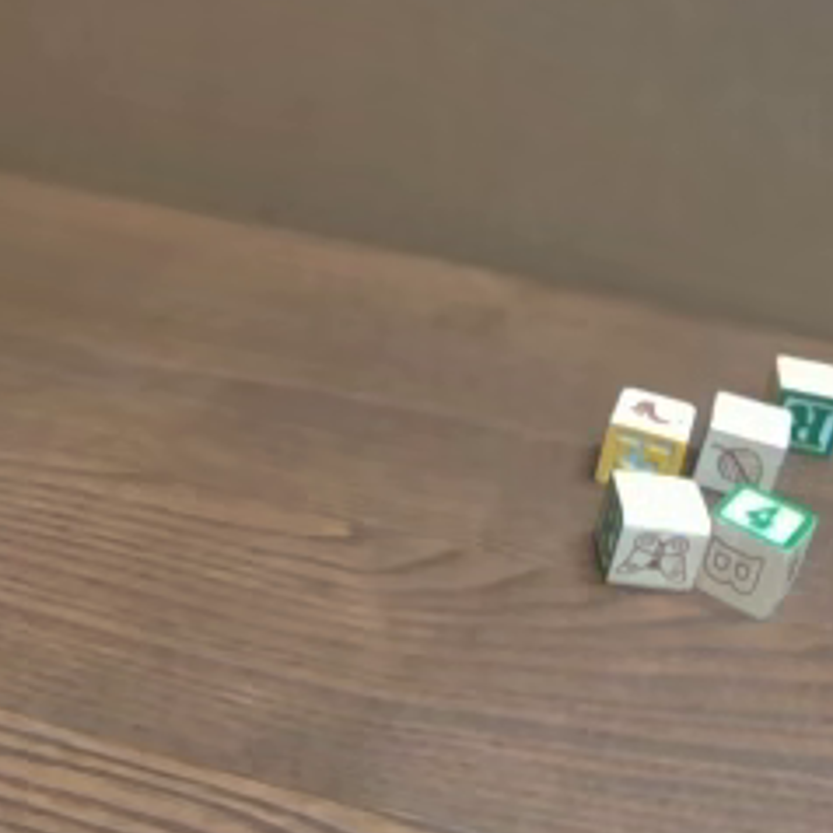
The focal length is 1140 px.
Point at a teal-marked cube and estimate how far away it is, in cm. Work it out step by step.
Position in the image: (810, 383)
Opposite edges: (812, 362), (812, 453)
Apparent size = 453 - 362 = 91 px
Real size: about 4.0 cm
Distance = focal length * real size / apparent size = 1140 * 4.0 / 91 = 50.1 cm
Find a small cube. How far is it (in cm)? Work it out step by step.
Position in the image: (656, 530)
Opposite edges: (646, 585), (661, 477)
Apparent size = sqrt((661 - 646)^2 + (585 - 477)^2) = 109 px
Real size: about 3.8 cm
Distance = focal length * real size / apparent size = 1140 * 3.8 / 109 = 39.7 cm
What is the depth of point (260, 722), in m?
0.324
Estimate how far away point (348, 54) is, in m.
0.626
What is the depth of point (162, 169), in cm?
69.4
